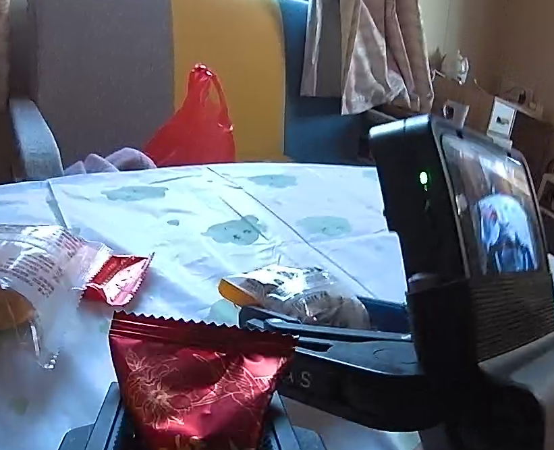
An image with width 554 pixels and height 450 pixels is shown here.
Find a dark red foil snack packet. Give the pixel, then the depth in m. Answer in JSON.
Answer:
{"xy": [193, 445], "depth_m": 0.083}

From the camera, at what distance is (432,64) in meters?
2.107

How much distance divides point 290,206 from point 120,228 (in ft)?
0.631

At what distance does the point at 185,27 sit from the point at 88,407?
1.112 metres

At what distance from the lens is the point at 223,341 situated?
0.351ft

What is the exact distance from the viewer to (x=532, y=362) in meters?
0.101

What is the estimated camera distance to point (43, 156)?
566 millimetres

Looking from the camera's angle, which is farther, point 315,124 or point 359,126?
point 359,126

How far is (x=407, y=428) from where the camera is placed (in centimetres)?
11.2

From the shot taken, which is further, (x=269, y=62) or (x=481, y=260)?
(x=269, y=62)

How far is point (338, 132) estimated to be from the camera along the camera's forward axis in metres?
1.452

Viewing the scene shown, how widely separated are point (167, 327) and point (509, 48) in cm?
315.7

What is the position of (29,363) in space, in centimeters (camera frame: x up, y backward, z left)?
(-7.5, -18.8, 13.4)

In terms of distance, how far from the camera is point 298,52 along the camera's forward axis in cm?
129.1

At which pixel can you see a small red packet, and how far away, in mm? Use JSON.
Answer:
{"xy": [119, 276], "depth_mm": 268}

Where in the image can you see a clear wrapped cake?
(11, 276)

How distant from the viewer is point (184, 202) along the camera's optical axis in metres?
0.416

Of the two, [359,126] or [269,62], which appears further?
[359,126]

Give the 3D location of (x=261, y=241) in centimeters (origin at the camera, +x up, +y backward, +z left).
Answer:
(-1.5, -37.2, 1.4)

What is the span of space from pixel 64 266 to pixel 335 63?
4.295 feet
